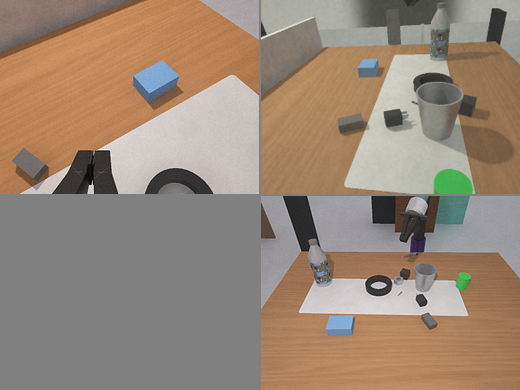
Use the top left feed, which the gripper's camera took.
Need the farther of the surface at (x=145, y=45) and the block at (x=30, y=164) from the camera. The surface at (x=145, y=45).
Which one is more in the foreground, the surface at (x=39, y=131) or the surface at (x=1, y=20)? The surface at (x=39, y=131).
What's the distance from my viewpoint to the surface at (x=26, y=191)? 359 millimetres.
